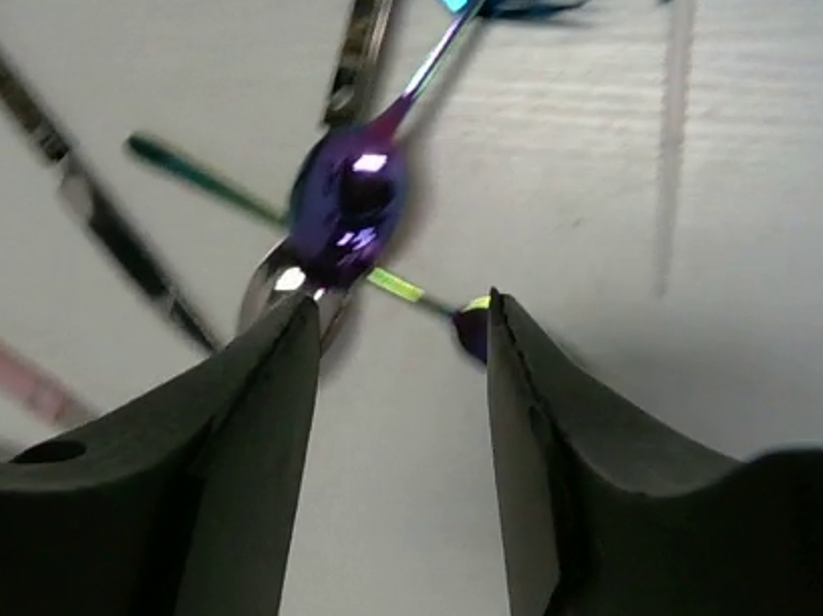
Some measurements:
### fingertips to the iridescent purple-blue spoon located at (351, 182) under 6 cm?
no

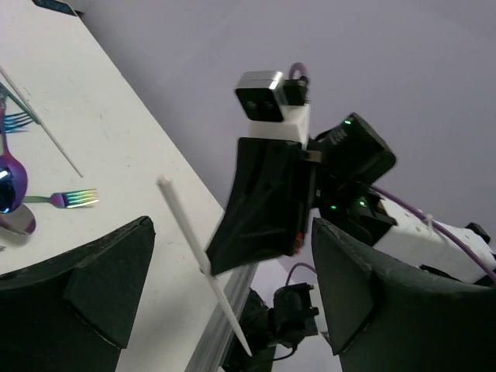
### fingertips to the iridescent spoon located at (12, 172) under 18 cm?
no

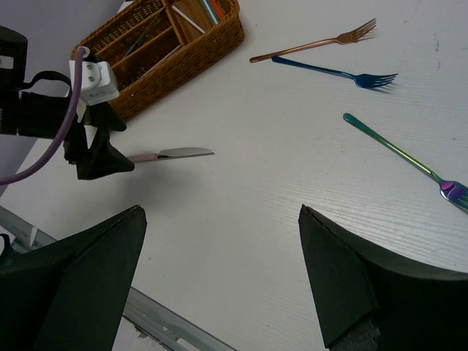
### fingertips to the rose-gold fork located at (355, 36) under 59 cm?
yes

